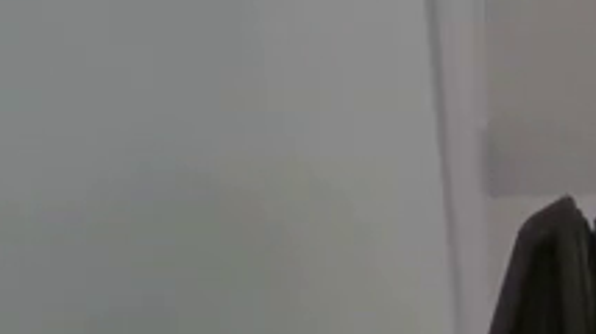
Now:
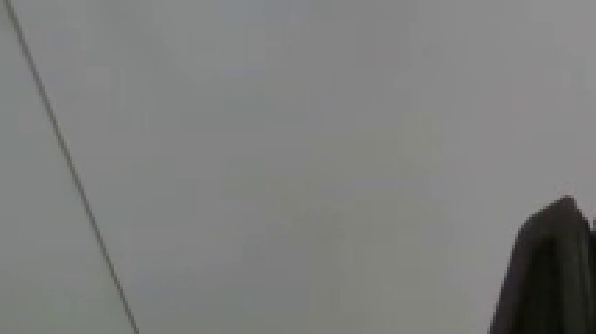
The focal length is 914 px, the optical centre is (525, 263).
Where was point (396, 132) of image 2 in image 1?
[179, 154]
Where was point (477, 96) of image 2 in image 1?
[256, 111]
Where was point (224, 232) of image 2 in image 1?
[16, 272]
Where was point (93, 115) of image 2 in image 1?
out of view
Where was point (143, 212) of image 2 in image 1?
out of view
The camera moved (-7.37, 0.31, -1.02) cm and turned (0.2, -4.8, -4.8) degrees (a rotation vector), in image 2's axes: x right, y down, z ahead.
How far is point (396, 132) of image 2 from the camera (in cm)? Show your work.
In image 1: (179, 154)
Lens distortion: small
Corrected for the turn = (179, 154) rotated by (-0.2, 4.8, 4.8) degrees = (274, 135)
Disparity in x = 274 - 396 = -122 px
Pixels from centre = 274 - 525 = -251 px
Depth = (focal length * move right - pixels from centre * move ahead) / disparity = (914 * (-7.37) - (-251) * (-1.02)) / (-122) = (-6736.18 - 256.02) / (-122) = -6992.2 / (-122) = 57.3 cm
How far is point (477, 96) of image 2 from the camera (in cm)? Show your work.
In image 1: (256, 111)
Lens distortion: small
Corrected for the turn = (256, 111) rotated by (-0.2, 4.8, 4.8) degrees = (351, 99)
Disparity in x = 351 - 477 = -126 px
Pixels from centre = 351 - 525 = -174 px
Depth = (focal length * move right - pixels from centre * move ahead) / disparity = (914 * (-7.37) - (-174) * (-1.02)) / (-126) = (-6736.18 - 177.48) / (-126) = -6913.66 / (-126) = 54.9 cm
